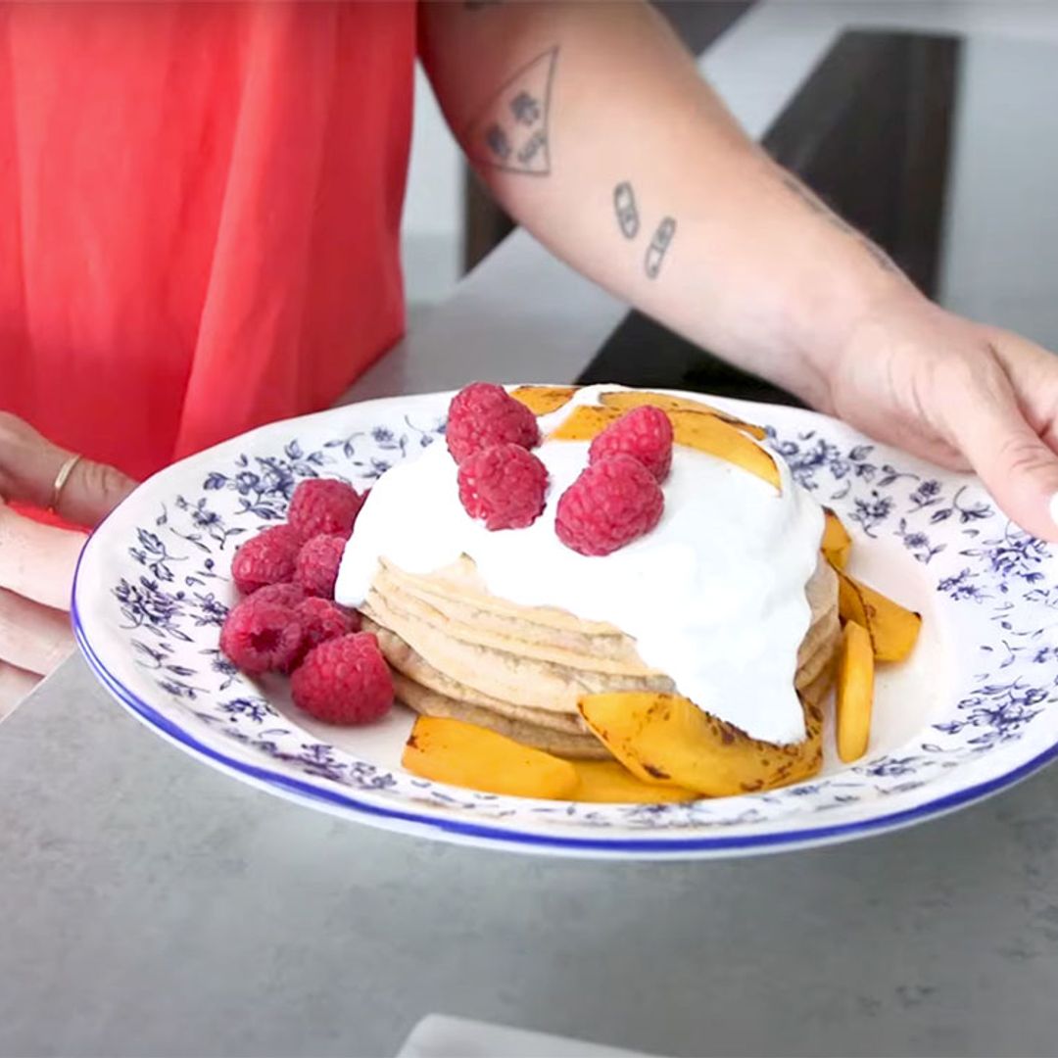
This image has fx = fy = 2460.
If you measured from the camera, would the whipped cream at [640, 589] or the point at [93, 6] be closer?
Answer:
The whipped cream at [640, 589].
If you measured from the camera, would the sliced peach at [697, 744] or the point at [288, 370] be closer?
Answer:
The sliced peach at [697, 744].
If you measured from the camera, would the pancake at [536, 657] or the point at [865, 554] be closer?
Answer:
The pancake at [536, 657].
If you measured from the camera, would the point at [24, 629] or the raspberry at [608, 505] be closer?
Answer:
The raspberry at [608, 505].
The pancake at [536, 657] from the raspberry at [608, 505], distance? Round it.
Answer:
About 4 cm.
